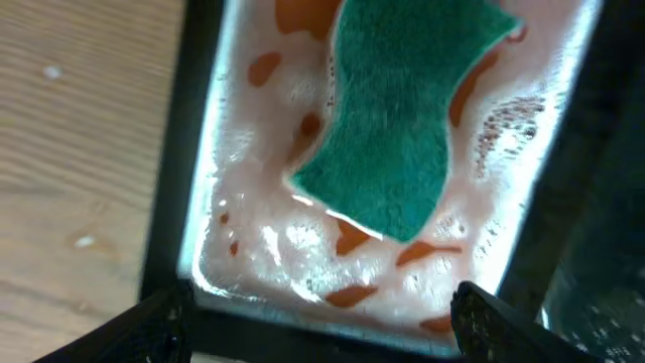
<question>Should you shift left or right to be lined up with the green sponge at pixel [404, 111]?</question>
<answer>Right</answer>
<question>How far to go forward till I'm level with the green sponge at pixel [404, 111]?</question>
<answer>0.073 m</answer>
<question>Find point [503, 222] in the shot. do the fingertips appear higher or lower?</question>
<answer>Lower</answer>
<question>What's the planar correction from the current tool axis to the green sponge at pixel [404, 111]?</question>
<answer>0.036 m right, 0.037 m up</answer>
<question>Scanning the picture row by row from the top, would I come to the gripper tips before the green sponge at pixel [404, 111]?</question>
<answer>No</answer>
